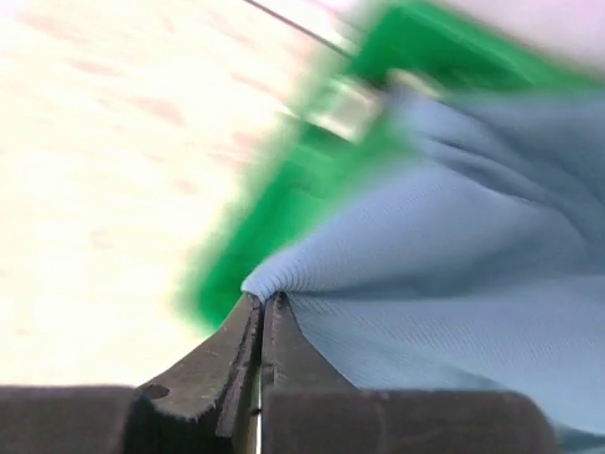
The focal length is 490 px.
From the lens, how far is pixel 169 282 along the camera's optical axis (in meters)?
0.394

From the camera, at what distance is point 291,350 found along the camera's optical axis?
9.6 cm

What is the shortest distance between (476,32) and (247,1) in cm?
19.7

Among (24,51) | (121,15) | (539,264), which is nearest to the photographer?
(539,264)

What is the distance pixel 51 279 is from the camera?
0.427m

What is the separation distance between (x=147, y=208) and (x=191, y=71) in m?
0.119

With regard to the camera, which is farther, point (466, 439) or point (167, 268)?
point (167, 268)

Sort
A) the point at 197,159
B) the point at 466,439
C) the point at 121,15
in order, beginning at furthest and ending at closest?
1. the point at 121,15
2. the point at 197,159
3. the point at 466,439

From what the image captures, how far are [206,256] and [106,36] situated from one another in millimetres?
243

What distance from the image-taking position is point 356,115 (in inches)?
12.01

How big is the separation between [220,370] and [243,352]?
1.0cm

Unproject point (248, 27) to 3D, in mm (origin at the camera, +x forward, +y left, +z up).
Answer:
(391, 43, 158)

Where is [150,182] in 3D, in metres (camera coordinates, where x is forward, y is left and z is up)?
(0.406, 0.128, 0.037)

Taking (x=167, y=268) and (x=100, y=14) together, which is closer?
(x=167, y=268)

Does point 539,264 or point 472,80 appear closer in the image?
point 539,264

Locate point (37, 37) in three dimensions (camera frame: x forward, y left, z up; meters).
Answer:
(0.450, 0.248, 0.177)

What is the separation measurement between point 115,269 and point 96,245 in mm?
28

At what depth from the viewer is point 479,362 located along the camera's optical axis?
193 millimetres

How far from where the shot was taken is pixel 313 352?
0.312ft

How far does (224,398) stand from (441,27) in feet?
0.900

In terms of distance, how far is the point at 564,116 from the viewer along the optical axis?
0.250 metres

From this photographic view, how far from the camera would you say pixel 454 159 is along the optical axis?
0.833 ft

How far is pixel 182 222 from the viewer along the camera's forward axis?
1.295 feet
